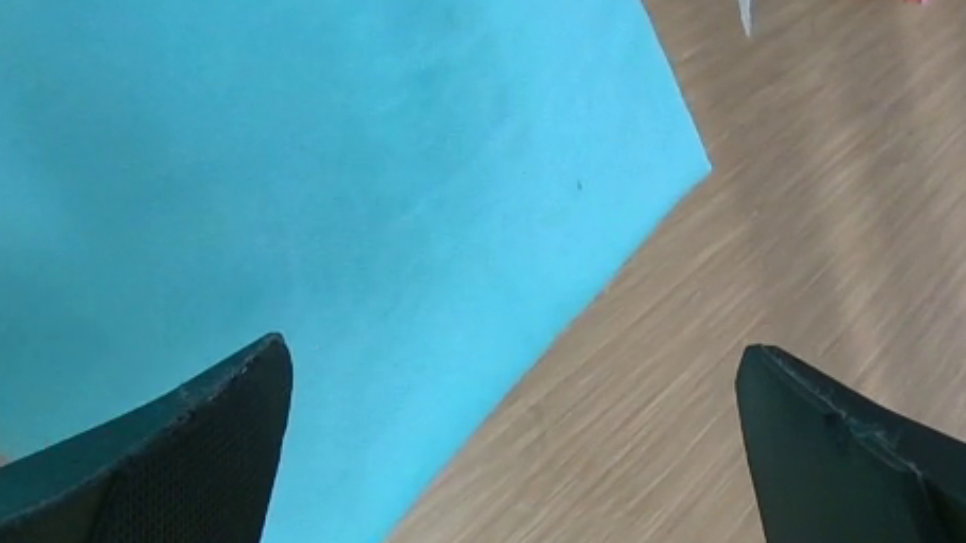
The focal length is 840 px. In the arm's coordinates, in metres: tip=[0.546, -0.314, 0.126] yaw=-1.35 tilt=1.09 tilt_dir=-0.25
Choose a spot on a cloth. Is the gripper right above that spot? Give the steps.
Cloth: at (255, 37)
Where the gripper would land: (312, 333)
Error right in the image ≈ -0.018 m
Error up in the image ≈ 0.071 m
Image right, in the arm's axes = (cos(yaw), sin(yaw)) = (cos(-1.35), sin(-1.35)) = (0.219, -0.976)
Image up, in the arm's axes = (-sin(yaw), cos(yaw)) = (0.976, 0.219)
Move = error right · image right + error up · image up = -0.018 · (0.219, -0.976) + 0.071 · (0.976, 0.219) = (0.065, 0.033) m
Target = tip + move = (0.546, -0.314) + (0.065, 0.033) = (0.611, -0.281) m
Length of the move = √(0.065² + 0.033²) = 0.073 m
Lined up (within 0.02 m)? 0.073 ≥ 0.02, so no
